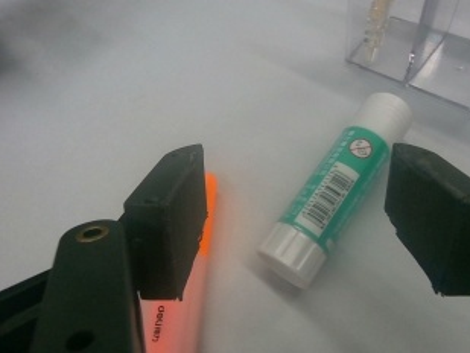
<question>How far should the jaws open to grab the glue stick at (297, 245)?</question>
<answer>Roughly 0.9 inches.</answer>
